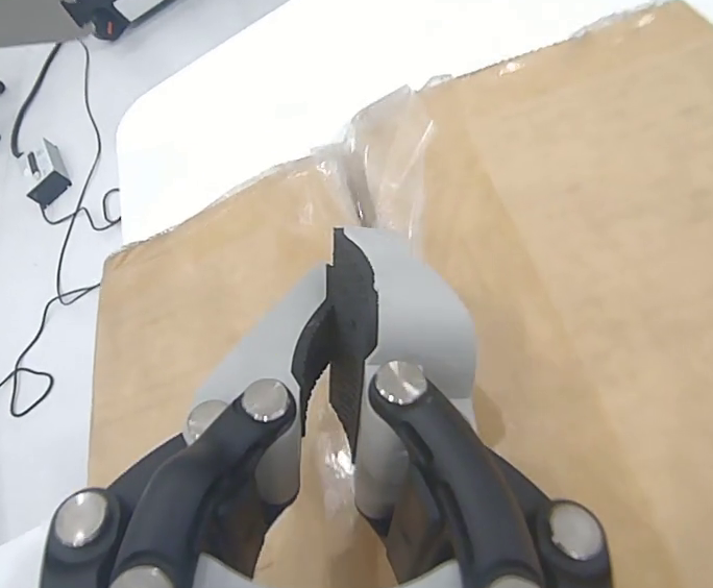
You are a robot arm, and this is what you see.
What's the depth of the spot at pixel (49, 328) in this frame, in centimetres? 132.6 cm from the camera.
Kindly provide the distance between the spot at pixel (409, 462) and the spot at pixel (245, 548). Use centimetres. Roughly 3.0 cm.
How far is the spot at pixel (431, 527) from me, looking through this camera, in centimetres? Roughly 7.7 cm.
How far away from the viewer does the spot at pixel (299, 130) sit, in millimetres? Roughly 433 mm.
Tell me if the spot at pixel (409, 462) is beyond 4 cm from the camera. yes
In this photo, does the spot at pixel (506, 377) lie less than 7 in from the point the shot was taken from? yes
